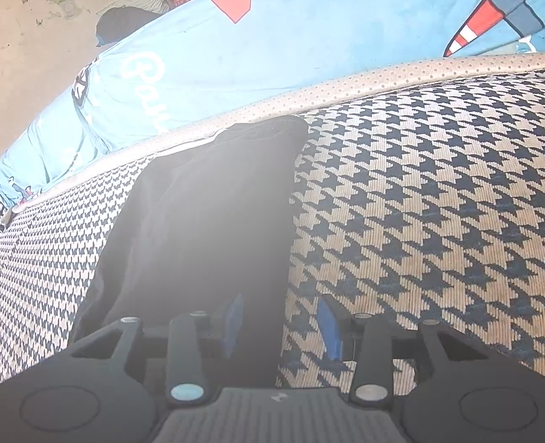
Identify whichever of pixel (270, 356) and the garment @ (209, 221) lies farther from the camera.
garment @ (209, 221)
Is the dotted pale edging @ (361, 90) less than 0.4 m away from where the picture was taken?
yes
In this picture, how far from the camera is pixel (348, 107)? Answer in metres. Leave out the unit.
0.299
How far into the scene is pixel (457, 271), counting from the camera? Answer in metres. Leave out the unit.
0.147
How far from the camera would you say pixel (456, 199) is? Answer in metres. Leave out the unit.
0.173
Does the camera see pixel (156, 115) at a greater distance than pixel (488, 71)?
yes
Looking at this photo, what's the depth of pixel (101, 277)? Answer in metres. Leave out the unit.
0.247
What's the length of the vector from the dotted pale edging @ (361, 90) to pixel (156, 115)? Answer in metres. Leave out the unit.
0.301
